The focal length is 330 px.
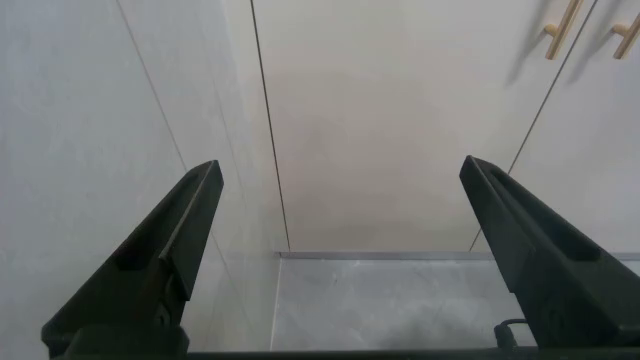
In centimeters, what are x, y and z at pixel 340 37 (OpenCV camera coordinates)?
(2.7, -19.1, 42.3)

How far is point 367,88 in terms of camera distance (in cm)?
47.2

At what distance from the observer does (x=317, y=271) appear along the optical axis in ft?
2.65

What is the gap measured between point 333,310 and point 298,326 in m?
0.09

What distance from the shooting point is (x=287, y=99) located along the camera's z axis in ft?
1.61

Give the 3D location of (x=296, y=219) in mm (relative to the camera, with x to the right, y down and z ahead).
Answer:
(-48, 74, 693)

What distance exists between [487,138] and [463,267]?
41.5 centimetres

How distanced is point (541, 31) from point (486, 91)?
0.307 ft

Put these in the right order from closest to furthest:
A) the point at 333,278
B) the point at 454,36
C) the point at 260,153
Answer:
1. the point at 454,36
2. the point at 260,153
3. the point at 333,278

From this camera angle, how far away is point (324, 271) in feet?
2.65

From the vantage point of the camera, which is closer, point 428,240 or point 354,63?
point 354,63

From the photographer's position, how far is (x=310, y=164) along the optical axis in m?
0.58

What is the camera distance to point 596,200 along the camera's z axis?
623mm

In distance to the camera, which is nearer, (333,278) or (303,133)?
(303,133)

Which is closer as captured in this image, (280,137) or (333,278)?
(280,137)

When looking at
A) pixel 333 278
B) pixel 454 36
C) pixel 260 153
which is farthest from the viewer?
pixel 333 278

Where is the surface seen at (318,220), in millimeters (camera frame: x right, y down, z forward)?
(-2, 76, 693)

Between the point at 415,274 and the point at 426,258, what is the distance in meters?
0.06

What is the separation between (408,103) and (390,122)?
0.04 meters

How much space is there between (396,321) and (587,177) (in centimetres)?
47.0

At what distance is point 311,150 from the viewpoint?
55.8cm

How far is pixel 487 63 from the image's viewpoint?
1.439ft

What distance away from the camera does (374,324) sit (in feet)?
2.38
